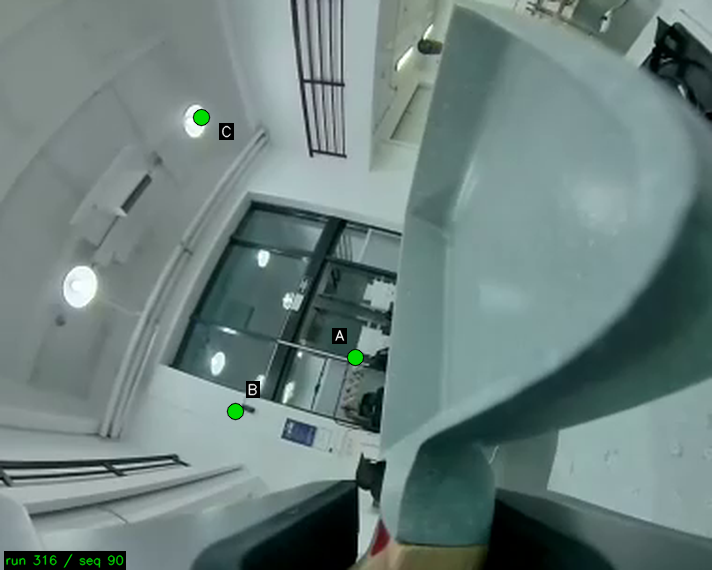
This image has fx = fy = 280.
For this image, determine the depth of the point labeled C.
The point labeled C appears at a camera distance of 3.92m.

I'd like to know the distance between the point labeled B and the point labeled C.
The actual distance between the point labeled B and the point labeled C is close to 4.20m.

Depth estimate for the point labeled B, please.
From the viewpoint of this photo, the point labeled B is 3.44m away.

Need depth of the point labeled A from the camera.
The image puts the point labeled A at a depth of 3.95m.

